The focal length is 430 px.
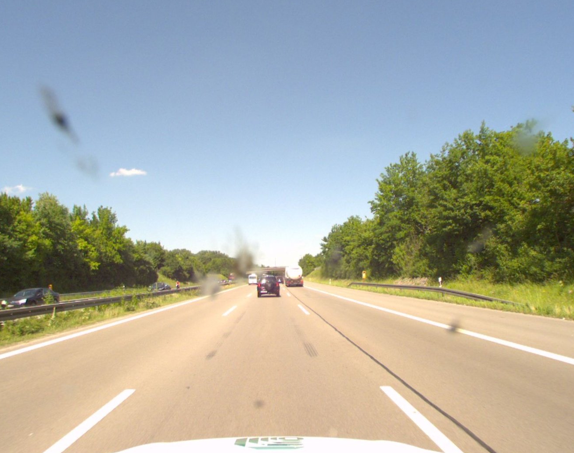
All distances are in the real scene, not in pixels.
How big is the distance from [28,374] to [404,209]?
50284mm

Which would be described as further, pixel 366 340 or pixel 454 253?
pixel 454 253

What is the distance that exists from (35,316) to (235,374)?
10107 millimetres

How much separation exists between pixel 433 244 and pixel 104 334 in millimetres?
32043

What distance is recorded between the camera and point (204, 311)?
64.1 ft

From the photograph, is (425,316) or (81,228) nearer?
(425,316)

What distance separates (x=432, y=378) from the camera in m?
6.16

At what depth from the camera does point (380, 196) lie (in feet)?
171

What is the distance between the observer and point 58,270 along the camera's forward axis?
5805 cm

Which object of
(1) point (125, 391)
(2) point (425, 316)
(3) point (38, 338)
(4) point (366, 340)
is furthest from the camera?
(2) point (425, 316)

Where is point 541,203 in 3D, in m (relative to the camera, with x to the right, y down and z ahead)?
(14.10, -1.10, 24.92)

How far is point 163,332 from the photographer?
39.4ft

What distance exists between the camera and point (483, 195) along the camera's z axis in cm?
2965

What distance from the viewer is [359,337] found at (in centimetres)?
1039

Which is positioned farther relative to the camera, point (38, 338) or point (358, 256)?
point (358, 256)

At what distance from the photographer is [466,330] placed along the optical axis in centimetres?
1154

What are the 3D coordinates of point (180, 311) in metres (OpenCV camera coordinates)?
(-5.28, 4.12, 20.21)

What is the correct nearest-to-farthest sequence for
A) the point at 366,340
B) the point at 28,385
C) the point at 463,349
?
the point at 28,385
the point at 463,349
the point at 366,340

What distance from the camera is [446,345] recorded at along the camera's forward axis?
906 cm

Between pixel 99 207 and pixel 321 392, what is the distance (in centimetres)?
8106

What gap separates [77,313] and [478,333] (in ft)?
49.6

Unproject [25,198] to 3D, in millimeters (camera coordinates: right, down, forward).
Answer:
(-35224, -3586, 56045)

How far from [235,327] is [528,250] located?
18.2 meters
